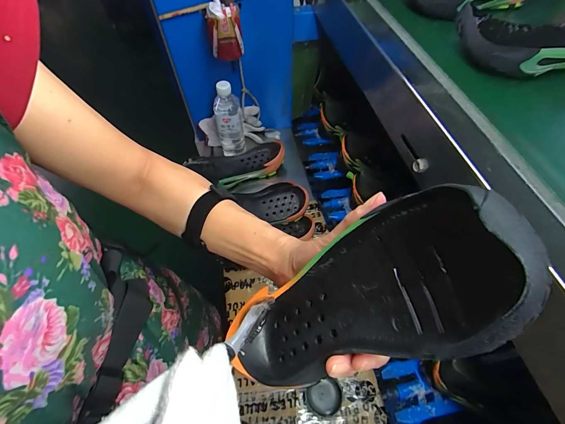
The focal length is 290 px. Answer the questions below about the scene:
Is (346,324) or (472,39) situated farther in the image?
(472,39)

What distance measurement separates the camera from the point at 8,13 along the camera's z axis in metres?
0.18

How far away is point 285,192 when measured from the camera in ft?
2.11

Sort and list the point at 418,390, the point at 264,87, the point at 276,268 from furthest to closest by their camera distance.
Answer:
the point at 264,87
the point at 418,390
the point at 276,268

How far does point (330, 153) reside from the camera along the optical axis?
85.4 centimetres

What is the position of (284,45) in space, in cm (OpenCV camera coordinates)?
(0.5, -41.8, 73.4)

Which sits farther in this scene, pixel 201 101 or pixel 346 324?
pixel 201 101

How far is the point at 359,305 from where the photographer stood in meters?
0.20

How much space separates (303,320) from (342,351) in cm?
5.0

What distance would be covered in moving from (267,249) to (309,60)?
25.85 inches

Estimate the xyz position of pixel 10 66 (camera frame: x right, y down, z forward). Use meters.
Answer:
(-0.173, -0.093, 0.186)

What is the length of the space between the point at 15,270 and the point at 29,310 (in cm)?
2.3

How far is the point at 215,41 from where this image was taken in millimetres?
590

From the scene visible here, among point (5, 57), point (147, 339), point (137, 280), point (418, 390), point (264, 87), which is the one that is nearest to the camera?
point (5, 57)

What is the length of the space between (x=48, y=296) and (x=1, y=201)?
5.8 centimetres

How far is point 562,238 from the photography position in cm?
22.5

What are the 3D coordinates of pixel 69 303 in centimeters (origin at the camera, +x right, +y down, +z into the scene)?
(-13.4, 5.7, 18.4)

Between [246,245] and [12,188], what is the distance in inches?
7.19

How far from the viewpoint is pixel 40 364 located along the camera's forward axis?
0.540 ft

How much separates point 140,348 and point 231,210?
169 millimetres

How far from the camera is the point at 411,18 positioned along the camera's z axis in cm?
46.4

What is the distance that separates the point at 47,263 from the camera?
170 mm
